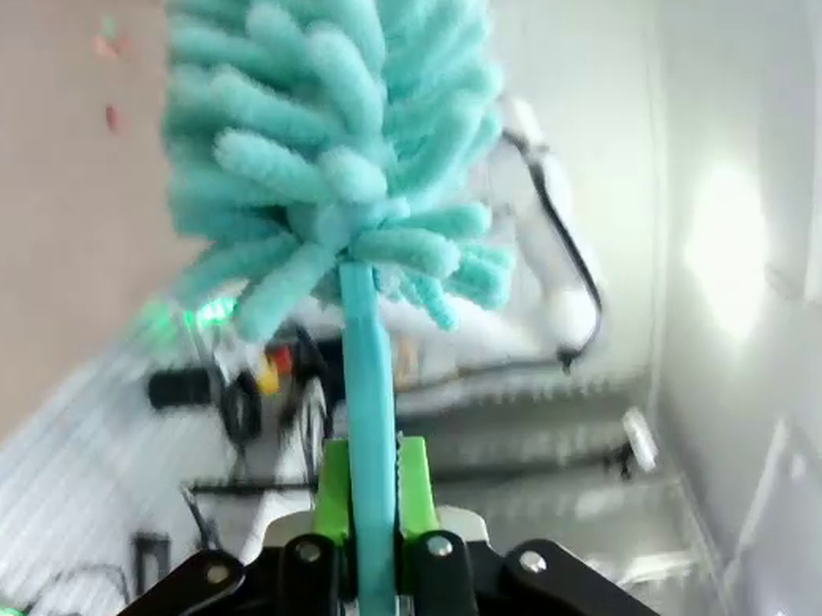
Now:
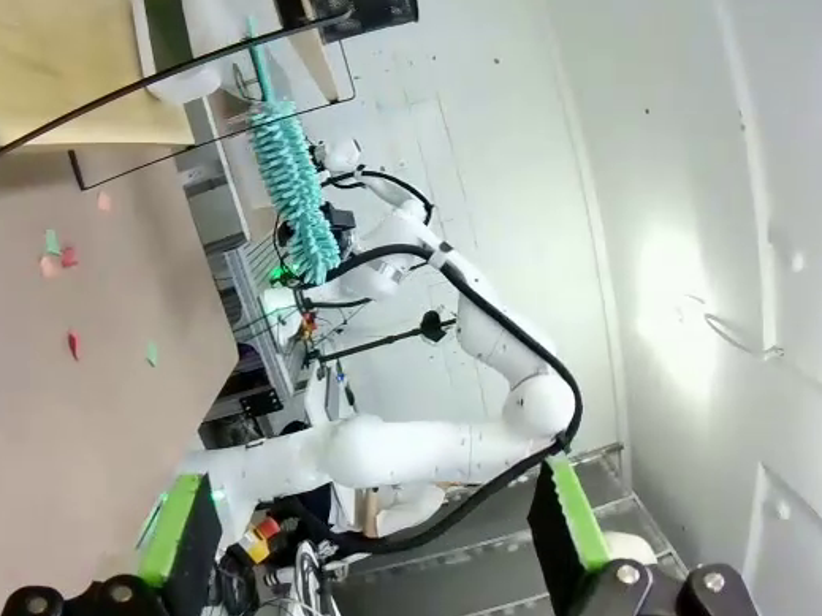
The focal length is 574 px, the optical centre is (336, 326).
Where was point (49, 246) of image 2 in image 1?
[105, 28]
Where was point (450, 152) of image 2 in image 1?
[523, 52]
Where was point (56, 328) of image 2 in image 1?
[98, 100]
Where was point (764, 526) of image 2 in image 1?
[773, 482]
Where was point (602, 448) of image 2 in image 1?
[631, 376]
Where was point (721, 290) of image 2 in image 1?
[771, 232]
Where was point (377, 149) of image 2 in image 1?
hidden
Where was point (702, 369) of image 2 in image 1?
[741, 310]
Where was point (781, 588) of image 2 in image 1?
[778, 550]
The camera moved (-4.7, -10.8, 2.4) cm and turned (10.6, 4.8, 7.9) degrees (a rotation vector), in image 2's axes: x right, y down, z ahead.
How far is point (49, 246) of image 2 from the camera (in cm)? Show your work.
Same point in image 1: (105, 28)
Lens distortion: too large to triangulate
Estimated depth ≈ 56.5 cm
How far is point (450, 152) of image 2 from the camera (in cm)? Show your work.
Same point in image 1: (523, 52)
Lens distortion: too large to triangulate
Estimated depth ≈ 352.7 cm
